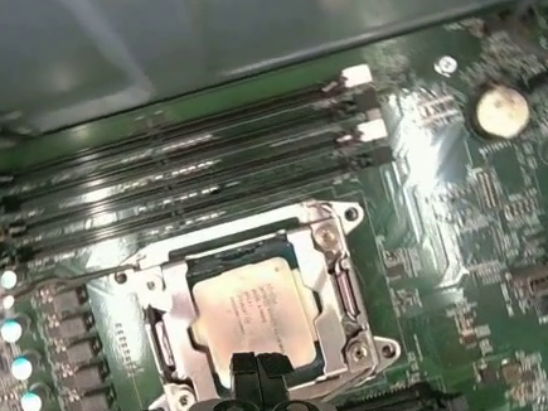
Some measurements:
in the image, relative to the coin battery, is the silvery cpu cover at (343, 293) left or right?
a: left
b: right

a

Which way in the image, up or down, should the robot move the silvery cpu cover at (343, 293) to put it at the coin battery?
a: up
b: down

a

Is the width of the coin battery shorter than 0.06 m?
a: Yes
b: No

a

